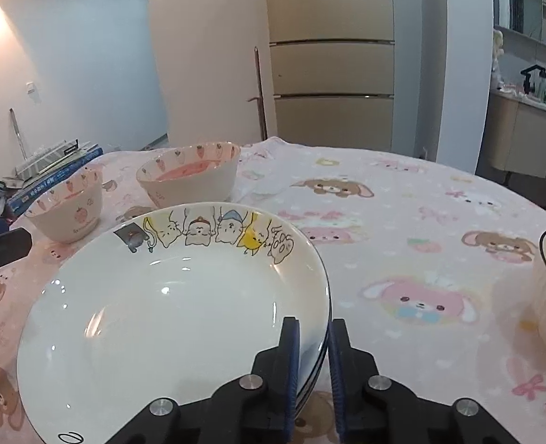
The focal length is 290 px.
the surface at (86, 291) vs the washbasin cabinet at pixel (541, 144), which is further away the washbasin cabinet at pixel (541, 144)
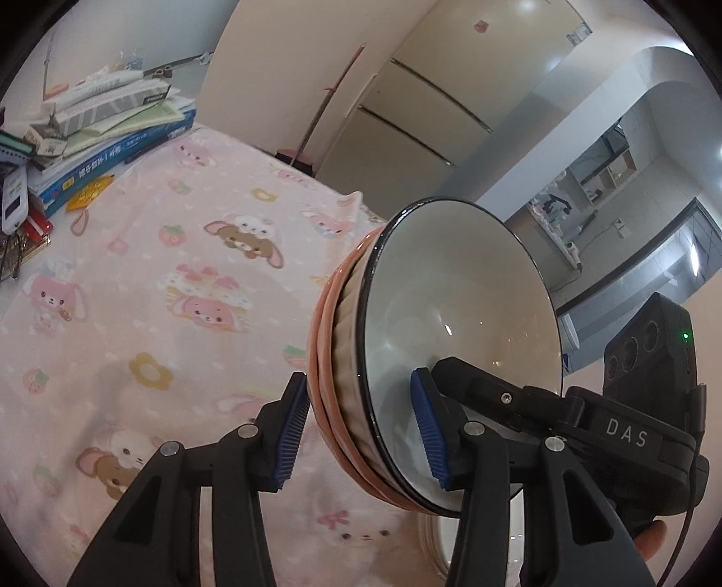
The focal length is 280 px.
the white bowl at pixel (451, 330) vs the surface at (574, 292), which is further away the surface at (574, 292)
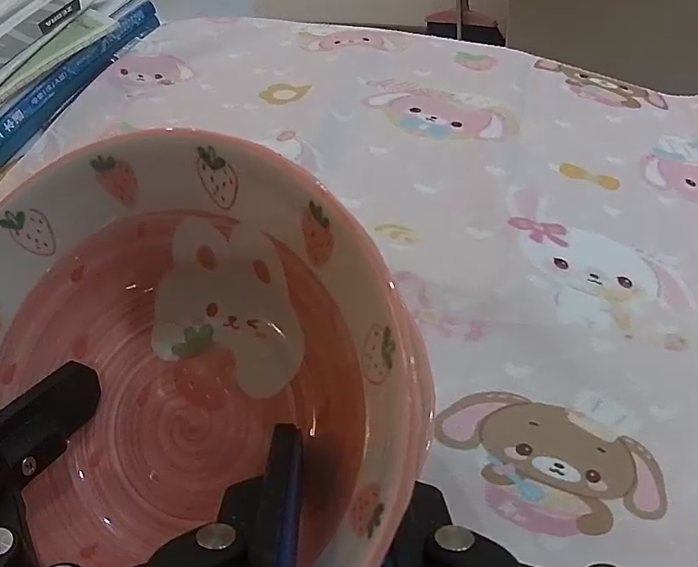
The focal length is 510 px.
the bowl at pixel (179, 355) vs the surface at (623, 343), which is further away the surface at (623, 343)
